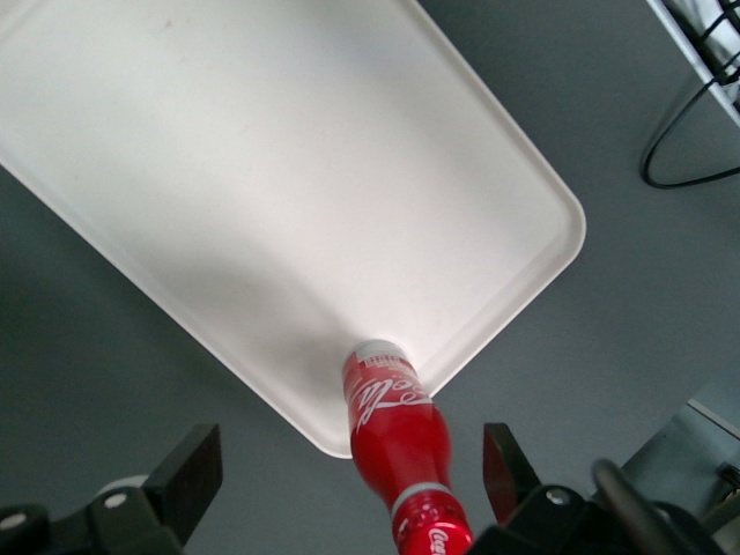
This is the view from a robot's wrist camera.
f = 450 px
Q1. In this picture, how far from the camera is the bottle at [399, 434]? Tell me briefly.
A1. The range from the camera to the bottle at [399, 434] is 20.2 centimetres.

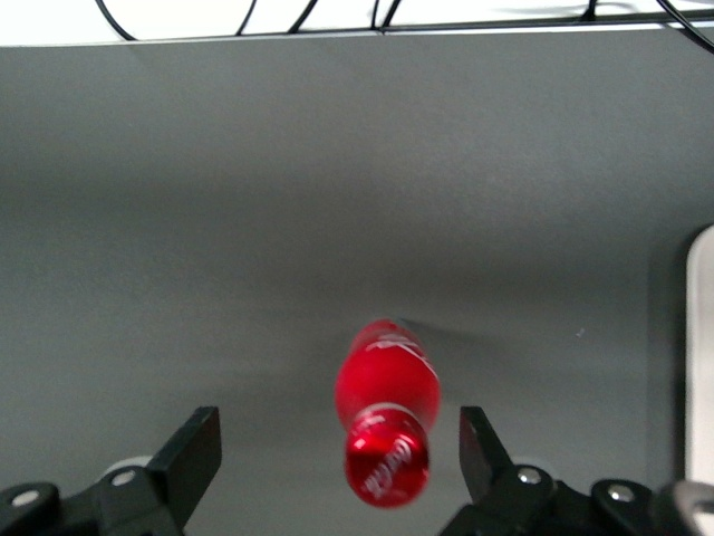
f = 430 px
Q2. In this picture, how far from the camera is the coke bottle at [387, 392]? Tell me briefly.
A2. The range from the camera to the coke bottle at [387, 392] is 15.9 centimetres.

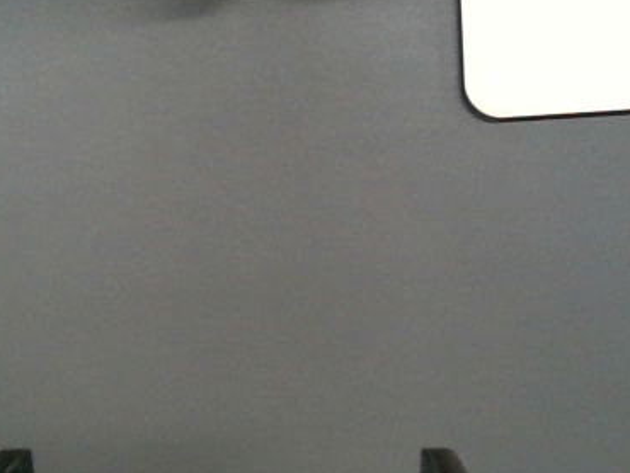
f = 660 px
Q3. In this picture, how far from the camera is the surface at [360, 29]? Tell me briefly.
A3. The range from the camera to the surface at [360, 29] is 63.0 centimetres.

